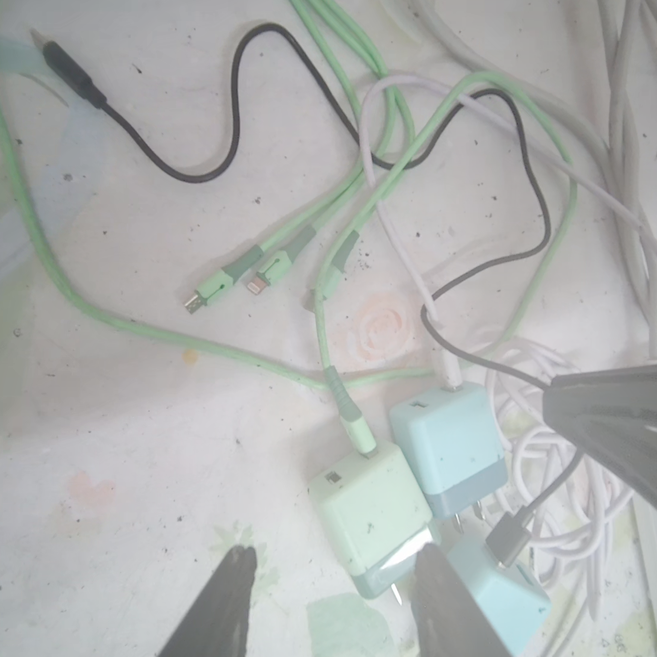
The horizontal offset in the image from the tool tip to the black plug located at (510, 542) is 78 mm right.
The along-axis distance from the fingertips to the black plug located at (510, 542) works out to 59 mm.
